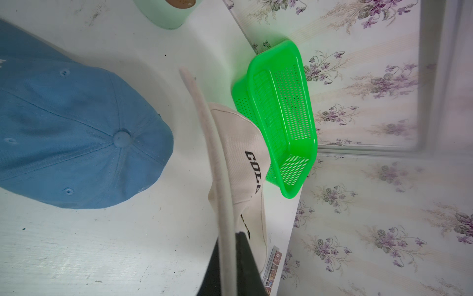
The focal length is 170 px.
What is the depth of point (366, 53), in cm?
43.2
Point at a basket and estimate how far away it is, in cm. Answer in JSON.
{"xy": [270, 94], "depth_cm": 54.9}
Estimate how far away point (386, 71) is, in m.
0.452
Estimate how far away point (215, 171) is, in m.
0.091
